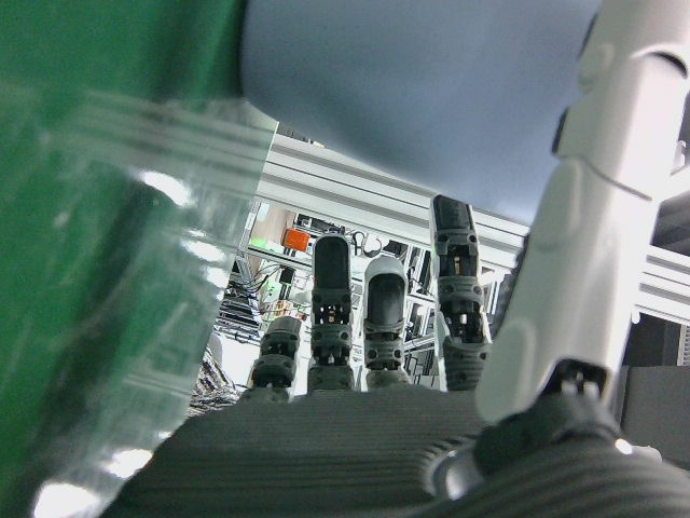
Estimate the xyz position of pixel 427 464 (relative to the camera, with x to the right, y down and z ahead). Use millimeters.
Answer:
(13, 33, 81)

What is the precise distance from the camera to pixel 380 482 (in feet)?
0.26

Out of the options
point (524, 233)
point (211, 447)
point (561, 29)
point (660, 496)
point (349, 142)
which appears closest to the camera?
point (660, 496)

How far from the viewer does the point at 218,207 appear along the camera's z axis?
0.582 feet

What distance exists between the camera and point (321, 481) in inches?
3.20

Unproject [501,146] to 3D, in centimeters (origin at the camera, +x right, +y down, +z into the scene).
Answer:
(4.6, -3.5, 14.9)

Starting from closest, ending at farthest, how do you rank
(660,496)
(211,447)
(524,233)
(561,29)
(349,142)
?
(660,496), (211,447), (561,29), (349,142), (524,233)

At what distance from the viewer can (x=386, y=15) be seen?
0.14 m

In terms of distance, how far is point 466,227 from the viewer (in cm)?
21.2

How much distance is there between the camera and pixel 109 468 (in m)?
0.15

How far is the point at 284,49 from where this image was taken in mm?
151

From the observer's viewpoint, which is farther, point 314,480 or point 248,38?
point 248,38

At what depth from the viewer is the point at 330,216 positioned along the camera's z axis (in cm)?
46.9

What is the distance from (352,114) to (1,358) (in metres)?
0.11

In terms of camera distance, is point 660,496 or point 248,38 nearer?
point 660,496

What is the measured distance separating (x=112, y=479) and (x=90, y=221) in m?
0.10

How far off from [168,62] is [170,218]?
0.04m

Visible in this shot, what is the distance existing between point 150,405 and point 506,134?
0.15 meters

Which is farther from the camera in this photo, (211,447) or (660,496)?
(211,447)

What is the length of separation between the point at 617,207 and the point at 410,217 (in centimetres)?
40.2

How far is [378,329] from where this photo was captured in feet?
0.79

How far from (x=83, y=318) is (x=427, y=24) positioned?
0.11 meters

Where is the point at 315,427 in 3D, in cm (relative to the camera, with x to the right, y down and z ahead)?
(-0.6, 3.1, 9.4)
